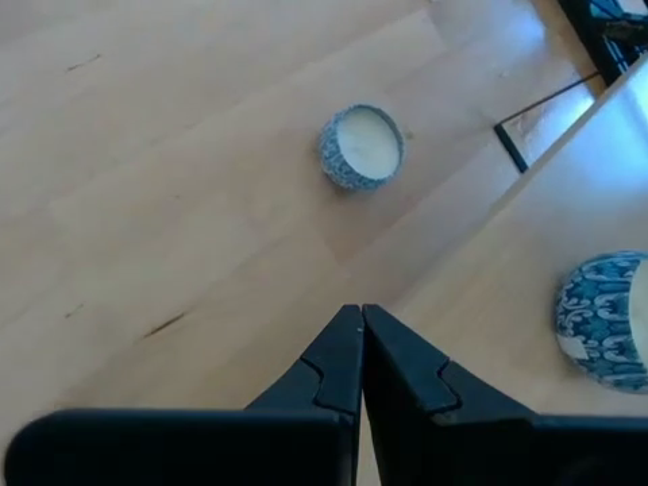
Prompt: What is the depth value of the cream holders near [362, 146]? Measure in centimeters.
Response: 31.9

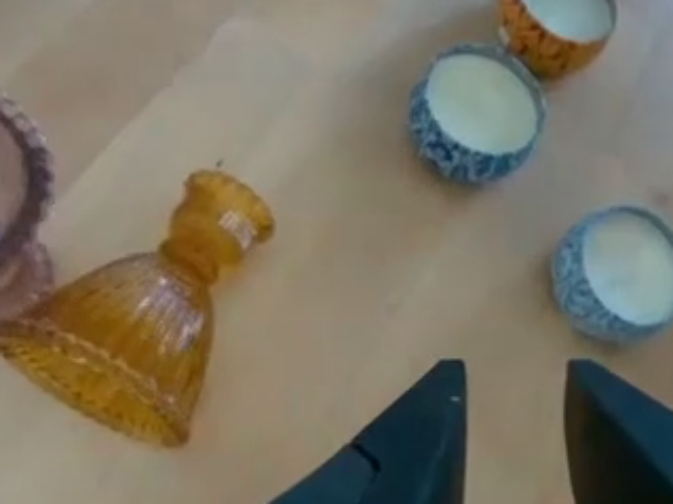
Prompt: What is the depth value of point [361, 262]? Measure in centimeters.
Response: 30.7

